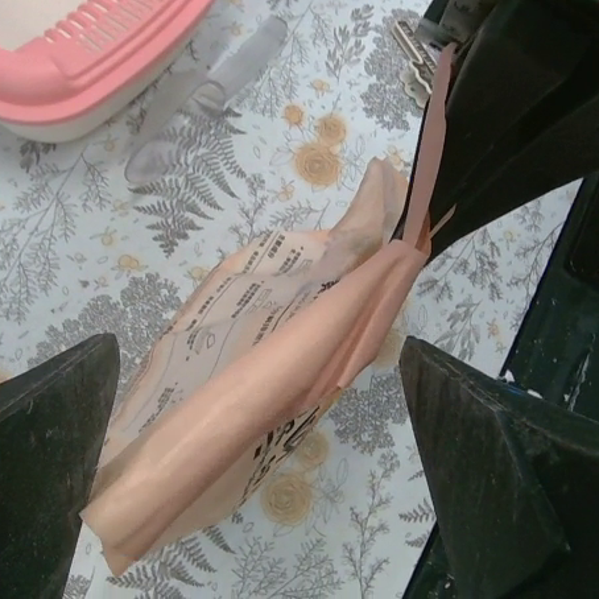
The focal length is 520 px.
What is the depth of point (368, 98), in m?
0.512
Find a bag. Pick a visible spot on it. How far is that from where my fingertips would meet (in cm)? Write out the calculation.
Where the fingertips would meet: pixel (260, 349), depth ≈ 14.9 cm
Bag: pixel (236, 388), depth ≈ 13.1 cm
Forward = object depth − fingertip depth = 13.1 − 14.9 = -1.8 cm
Right of the fingertips ≈ -0.6 cm
Down from the fingertips ≈ 0.8 cm
Distance = √(forward² + right² + down²) = √((-1.8)² + (-0.6)² + 0.8²) = 2.1 cm
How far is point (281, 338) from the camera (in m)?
0.138
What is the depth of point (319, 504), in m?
0.400
